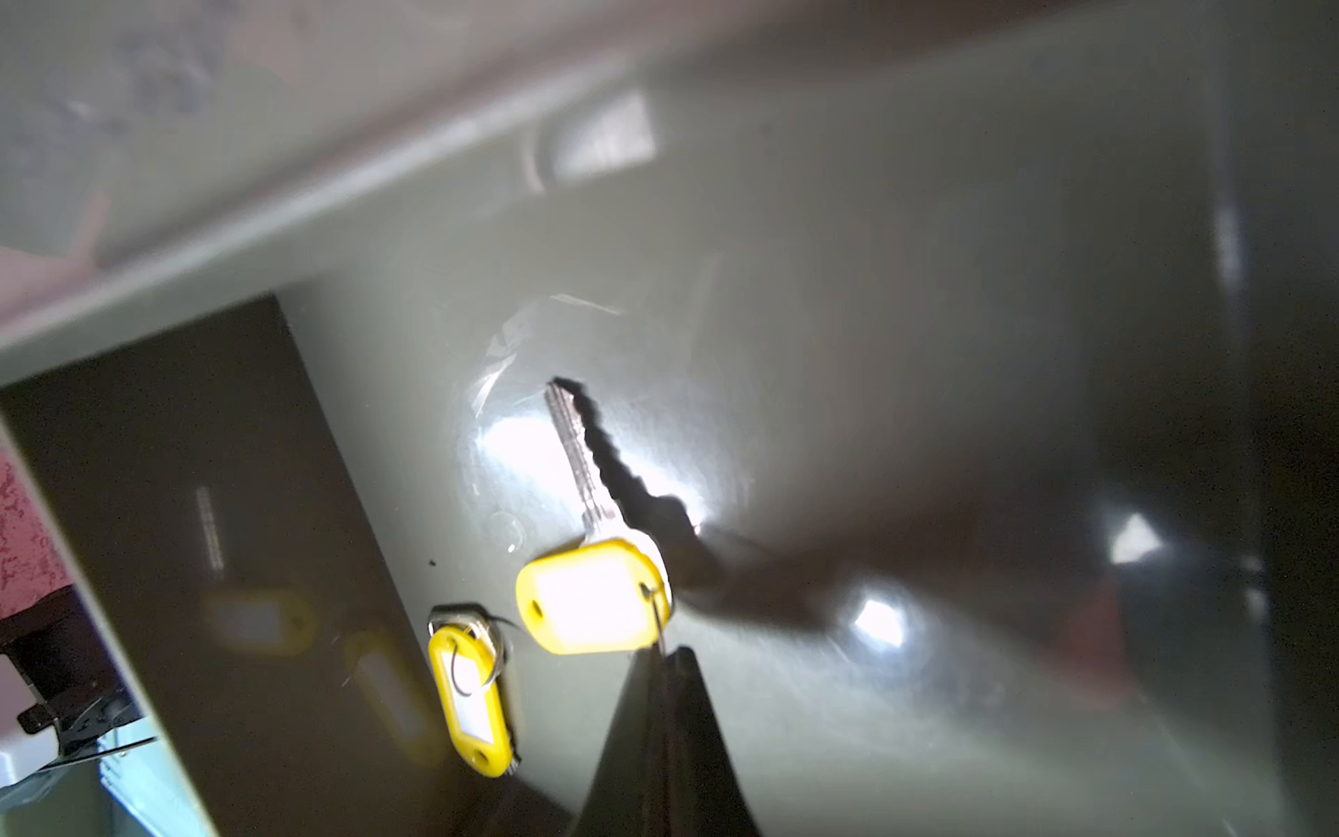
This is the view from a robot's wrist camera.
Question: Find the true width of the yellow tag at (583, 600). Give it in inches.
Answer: 0.9

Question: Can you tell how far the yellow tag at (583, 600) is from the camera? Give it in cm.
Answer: 10.9

